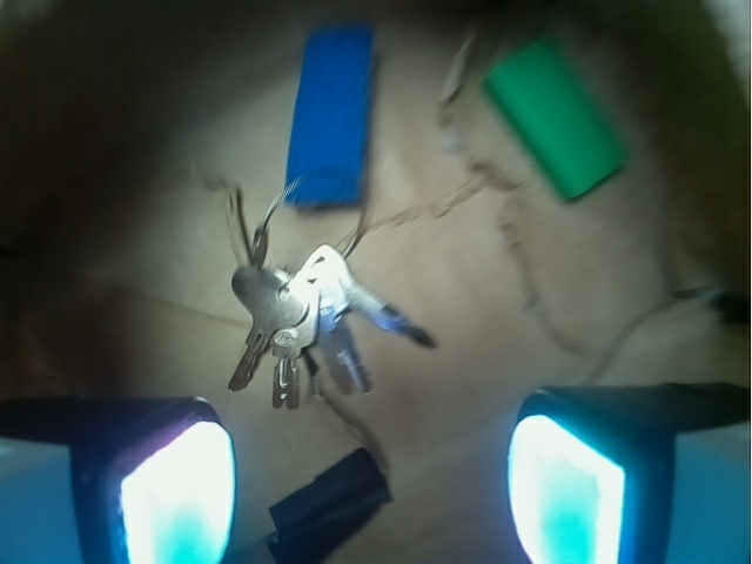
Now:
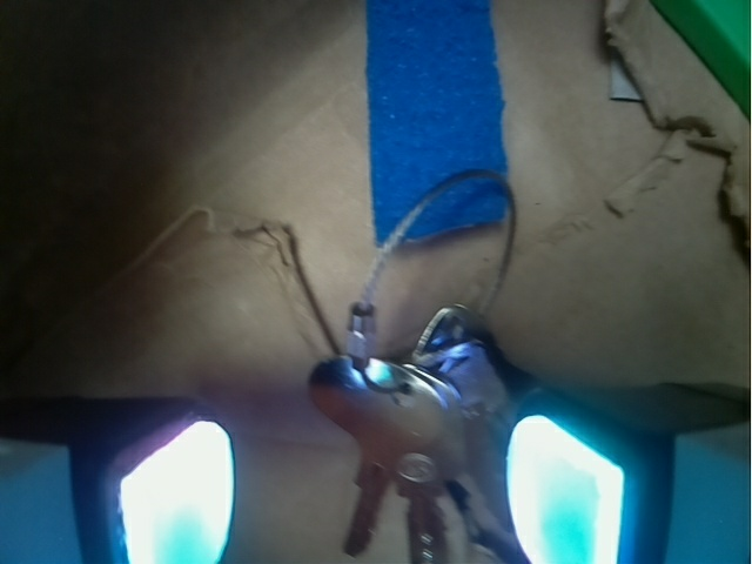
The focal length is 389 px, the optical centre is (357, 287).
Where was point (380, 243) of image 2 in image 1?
[284, 202]
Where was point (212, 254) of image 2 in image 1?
[189, 196]
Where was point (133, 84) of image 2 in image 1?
[162, 88]
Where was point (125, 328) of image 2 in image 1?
[124, 232]
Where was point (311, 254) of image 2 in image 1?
[249, 207]
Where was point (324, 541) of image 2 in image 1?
[224, 386]
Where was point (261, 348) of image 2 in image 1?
[208, 257]
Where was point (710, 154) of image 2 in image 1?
[500, 189]
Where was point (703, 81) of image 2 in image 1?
[505, 145]
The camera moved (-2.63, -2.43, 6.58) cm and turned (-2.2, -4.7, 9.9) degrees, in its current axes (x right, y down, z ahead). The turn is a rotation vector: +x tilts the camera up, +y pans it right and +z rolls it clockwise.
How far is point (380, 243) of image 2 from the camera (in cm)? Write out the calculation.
Match in image 1: (284, 202)
Lens distortion: small
With the camera's turn undone = (284, 202) rotated by (2.2, 4.7, -9.9) degrees = (301, 199)
Disparity in x = 301 - 380 = -79 px
Pixels from centre = 301 - 357 = -56 px
Depth = (focal length * move right - pixels from centre * move ahead) / disparity = (389 * (-2.63) - (-56) * 6.58) / (-79) = (-1023.07 - (-368.48)) / (-79) = -654.59 / (-79) = 8.3 cm
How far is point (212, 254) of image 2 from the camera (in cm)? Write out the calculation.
Match in image 1: (189, 196)
Lens distortion: small
With the camera's turn undone = (189, 196) rotated by (2.2, 4.7, -9.9) degrees = (210, 210)
Disparity in y = 210 - 254 = -44 px
Pixels from centre = 210 - 287 = -77 px
Depth = (focal length * move down - pixels from centre * move ahead) / disparity = (389 * (-2.43) - (-77) * 6.58) / (-44) = (-945.27 - (-506.66)) / (-44) = -438.61 / (-44) = 10.0 cm
